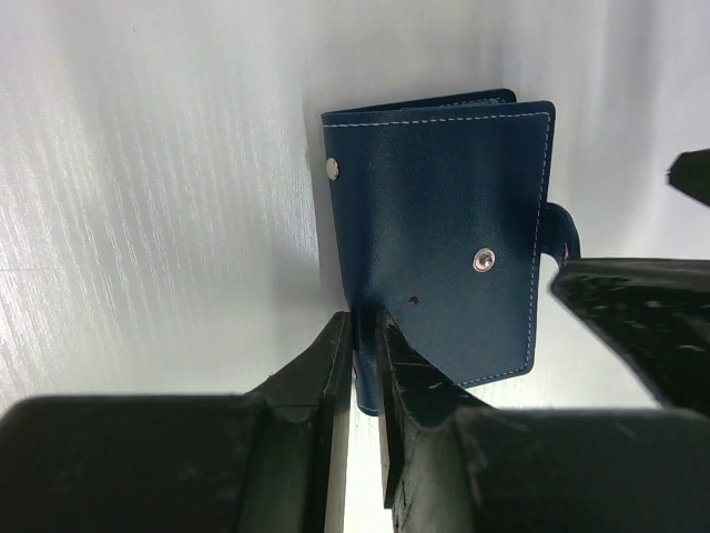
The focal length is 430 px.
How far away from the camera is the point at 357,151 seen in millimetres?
126

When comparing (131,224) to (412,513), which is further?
(131,224)

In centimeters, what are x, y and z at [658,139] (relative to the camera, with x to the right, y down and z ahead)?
(13.3, -5.7, 19.2)

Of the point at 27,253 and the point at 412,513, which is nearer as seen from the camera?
the point at 412,513

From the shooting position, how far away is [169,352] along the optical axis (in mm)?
139

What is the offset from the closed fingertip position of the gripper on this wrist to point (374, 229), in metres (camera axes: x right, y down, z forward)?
(0.003, -0.031, -0.015)

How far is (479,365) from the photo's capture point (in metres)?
0.167

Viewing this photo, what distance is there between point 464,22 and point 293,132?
0.069 meters

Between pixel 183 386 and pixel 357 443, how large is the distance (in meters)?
0.075

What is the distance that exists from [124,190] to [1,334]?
0.053m

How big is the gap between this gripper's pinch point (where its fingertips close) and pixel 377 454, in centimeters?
7.1

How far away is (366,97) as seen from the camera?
13.8 cm

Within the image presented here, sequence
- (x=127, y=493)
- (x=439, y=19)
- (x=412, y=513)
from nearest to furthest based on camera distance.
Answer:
(x=127, y=493) < (x=412, y=513) < (x=439, y=19)

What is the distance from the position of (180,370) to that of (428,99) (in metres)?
0.122

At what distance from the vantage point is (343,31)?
0.425ft

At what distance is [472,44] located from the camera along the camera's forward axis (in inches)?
5.75

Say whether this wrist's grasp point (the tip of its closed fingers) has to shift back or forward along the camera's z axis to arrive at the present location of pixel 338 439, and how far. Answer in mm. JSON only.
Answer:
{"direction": "back", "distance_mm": 61}

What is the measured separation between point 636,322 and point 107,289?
146 mm

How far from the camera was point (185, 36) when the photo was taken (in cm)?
11.5

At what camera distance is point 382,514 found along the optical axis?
7.78 inches

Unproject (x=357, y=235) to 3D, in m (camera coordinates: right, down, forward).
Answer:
(-0.001, -0.010, 0.135)

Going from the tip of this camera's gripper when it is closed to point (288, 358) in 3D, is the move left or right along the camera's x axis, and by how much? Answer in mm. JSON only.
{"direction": "left", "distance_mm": 27}

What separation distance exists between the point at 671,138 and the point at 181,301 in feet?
0.713

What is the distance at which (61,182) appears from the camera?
0.114m

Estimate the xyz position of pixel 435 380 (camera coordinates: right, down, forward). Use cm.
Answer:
(1.5, 2.3, 8.8)

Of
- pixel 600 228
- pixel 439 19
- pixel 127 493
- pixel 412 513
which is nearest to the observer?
pixel 127 493

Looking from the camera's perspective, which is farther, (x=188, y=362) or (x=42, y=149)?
(x=188, y=362)
